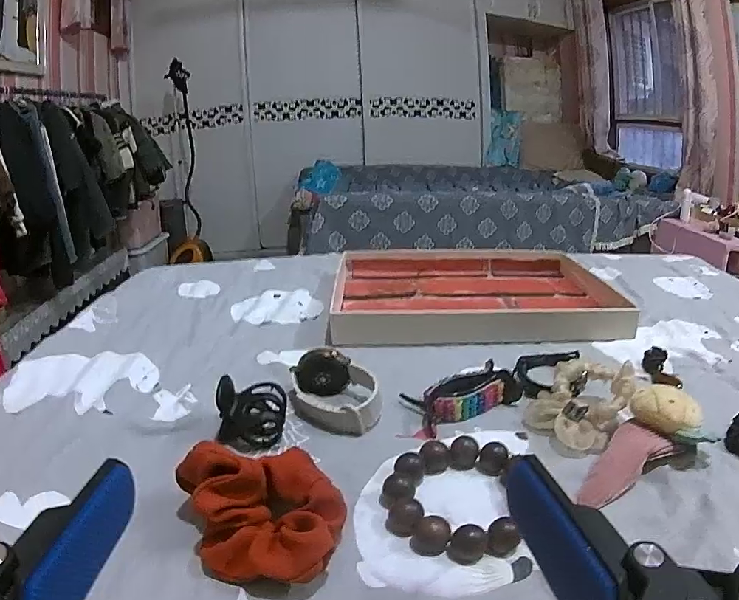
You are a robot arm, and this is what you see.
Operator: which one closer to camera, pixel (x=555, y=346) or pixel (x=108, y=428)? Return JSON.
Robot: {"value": "pixel (x=108, y=428)"}
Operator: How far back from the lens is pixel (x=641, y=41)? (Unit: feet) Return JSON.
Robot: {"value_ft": 9.2}
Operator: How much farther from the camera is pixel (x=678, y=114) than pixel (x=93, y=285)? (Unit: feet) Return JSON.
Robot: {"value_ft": 1.6}
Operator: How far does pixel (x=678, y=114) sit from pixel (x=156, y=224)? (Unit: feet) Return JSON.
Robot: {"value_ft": 13.1}
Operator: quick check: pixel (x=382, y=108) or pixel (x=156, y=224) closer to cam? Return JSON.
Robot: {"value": "pixel (x=156, y=224)"}
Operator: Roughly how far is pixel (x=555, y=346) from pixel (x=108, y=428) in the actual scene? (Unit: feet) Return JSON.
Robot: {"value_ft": 1.4}
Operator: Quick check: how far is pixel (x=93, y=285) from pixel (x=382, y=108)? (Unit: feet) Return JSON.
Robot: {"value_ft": 8.7}
